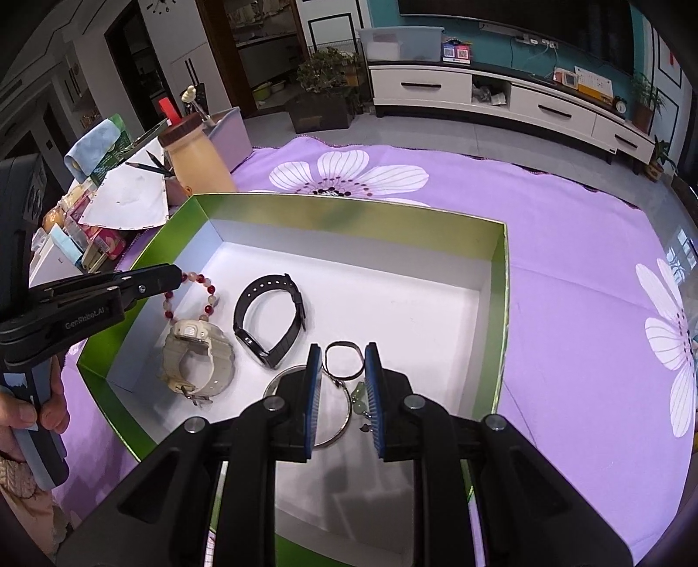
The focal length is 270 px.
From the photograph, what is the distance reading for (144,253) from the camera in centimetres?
19.3

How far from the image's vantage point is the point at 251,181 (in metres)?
0.365

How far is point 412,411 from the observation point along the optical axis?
7.2cm

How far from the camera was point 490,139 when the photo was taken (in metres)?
1.188

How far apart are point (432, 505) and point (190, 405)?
0.206m

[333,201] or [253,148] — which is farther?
[253,148]

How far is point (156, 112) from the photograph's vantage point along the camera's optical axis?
2.447 m

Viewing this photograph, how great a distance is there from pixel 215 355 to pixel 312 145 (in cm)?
34.2

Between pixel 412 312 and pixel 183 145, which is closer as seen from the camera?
pixel 412 312

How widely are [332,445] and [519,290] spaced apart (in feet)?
0.611

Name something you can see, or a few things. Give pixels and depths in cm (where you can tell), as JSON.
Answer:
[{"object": "cream watch", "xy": [196, 362], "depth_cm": 20.0}, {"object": "silver bangle", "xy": [340, 419]}, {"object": "red bead bracelet", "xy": [205, 288]}, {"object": "small dark ring", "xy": [345, 360]}, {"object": "purple flowered cloth", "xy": [567, 262], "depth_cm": 19.4}, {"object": "black watch", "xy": [271, 323], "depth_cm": 21.2}]

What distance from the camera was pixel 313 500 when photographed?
12.8 centimetres

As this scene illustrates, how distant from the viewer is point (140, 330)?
7.81 inches

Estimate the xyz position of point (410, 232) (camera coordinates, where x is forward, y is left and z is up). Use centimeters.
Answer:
(17.5, -4.4, 3.5)

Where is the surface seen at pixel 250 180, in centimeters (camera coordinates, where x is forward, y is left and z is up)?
(36.8, 14.3, 15.7)

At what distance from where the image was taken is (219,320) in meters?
0.223

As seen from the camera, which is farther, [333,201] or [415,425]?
[333,201]

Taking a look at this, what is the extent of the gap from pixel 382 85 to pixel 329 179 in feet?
4.733
